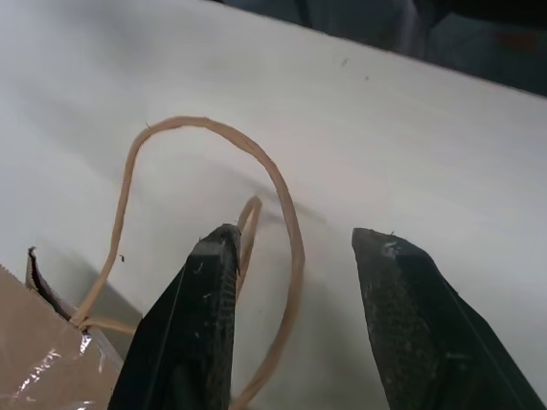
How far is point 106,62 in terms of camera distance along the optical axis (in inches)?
9.83

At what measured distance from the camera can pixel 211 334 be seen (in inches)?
2.51

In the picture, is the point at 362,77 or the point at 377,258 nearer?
the point at 377,258

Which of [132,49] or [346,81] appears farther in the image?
[132,49]

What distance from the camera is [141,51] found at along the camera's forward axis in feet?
0.77

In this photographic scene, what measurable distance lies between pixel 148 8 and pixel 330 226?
7.66 inches

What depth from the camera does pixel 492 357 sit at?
0.201 feet

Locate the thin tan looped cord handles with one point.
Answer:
(285, 199)

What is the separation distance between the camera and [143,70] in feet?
0.76

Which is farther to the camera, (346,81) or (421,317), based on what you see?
(346,81)

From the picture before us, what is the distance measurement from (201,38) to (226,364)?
190 millimetres

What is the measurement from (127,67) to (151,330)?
0.708 ft

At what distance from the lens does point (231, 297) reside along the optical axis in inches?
3.22

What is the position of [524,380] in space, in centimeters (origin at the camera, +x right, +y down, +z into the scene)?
(4.0, 2.8, 6.0)

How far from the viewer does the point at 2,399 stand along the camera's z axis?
121mm

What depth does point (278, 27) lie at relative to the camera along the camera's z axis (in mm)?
190

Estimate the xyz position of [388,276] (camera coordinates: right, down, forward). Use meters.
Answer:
(0.024, 0.015, 0.079)
